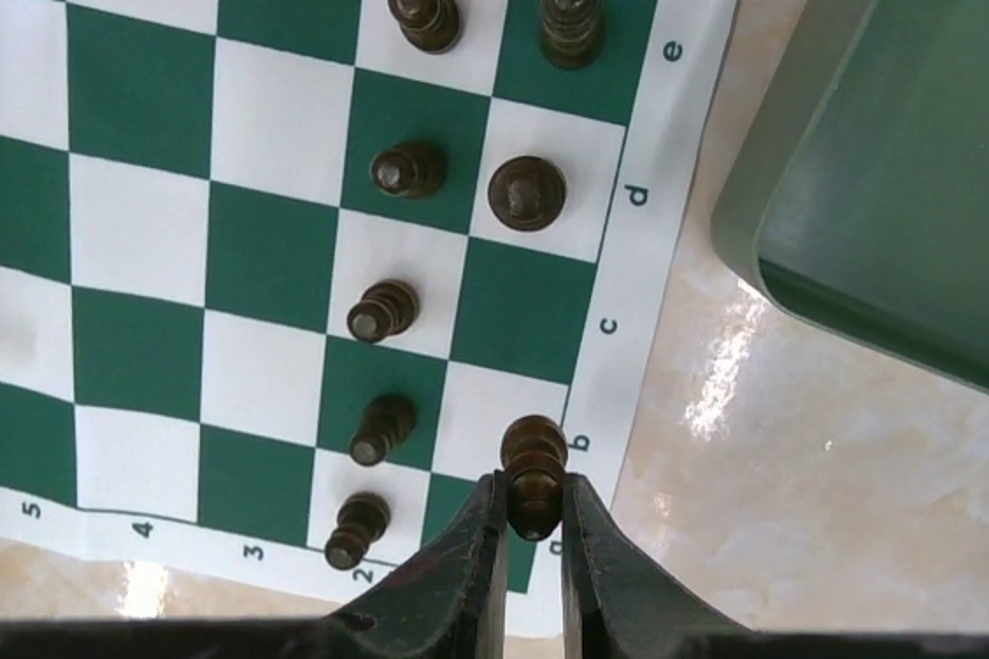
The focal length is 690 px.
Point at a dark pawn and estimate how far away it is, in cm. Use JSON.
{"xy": [526, 188], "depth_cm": 13.8}
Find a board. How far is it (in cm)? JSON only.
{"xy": [195, 225], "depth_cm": 19.4}
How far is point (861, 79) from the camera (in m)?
0.177
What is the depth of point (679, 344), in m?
0.202
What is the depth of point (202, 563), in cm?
23.0
